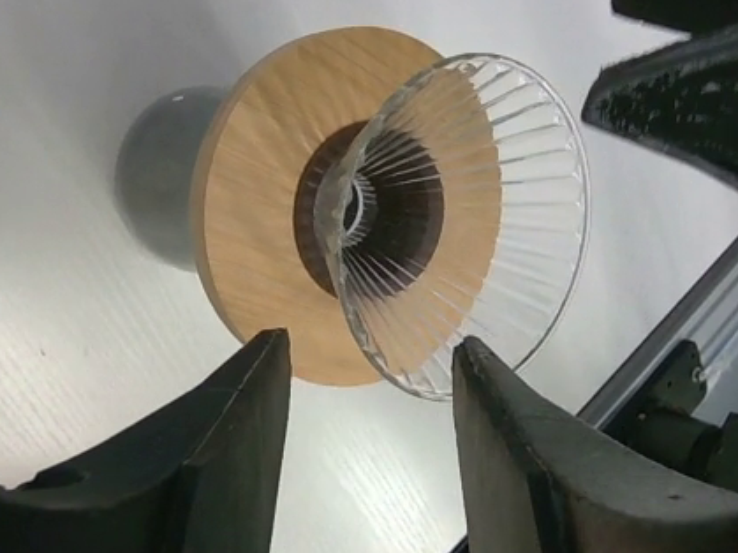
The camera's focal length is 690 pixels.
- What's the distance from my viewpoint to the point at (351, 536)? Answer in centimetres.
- Its depth is about 44.1 cm.
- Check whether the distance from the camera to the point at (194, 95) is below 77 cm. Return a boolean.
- true
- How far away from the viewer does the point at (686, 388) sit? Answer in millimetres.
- 633 mm from the camera.
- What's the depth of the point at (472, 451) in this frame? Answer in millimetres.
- I'd estimate 127 mm.
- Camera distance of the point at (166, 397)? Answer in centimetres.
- The point at (166, 397) sits about 34.9 cm away.
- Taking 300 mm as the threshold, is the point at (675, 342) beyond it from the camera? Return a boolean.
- true
